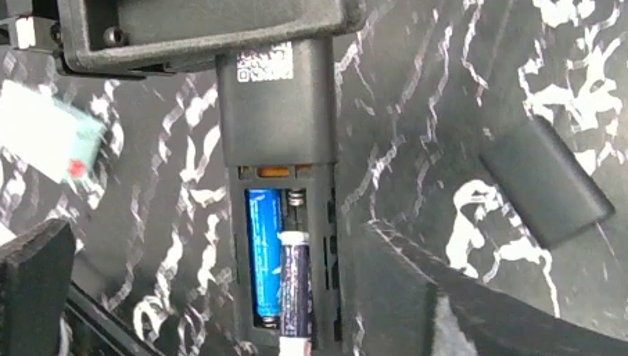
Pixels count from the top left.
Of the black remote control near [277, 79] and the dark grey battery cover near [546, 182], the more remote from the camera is the dark grey battery cover.
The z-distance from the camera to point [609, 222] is three hundred sixteen millimetres.
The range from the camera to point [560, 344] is seventy-three millimetres.
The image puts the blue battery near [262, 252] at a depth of one hundred ninety-four millimetres.
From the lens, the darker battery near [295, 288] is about one hundred ninety millimetres away.
